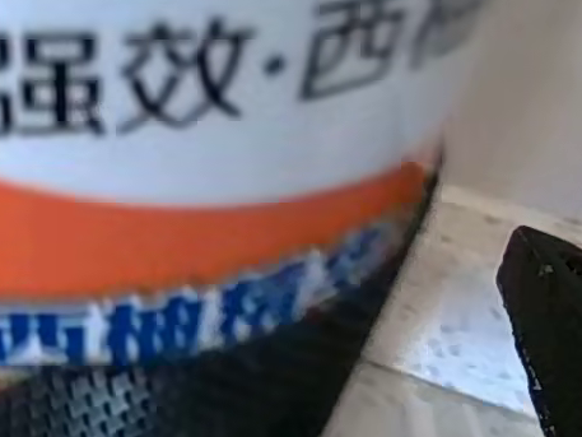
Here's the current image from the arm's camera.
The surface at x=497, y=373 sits 0.200 m from the camera.
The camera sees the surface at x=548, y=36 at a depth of 0.179 m.
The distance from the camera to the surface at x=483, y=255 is 0.207 m.
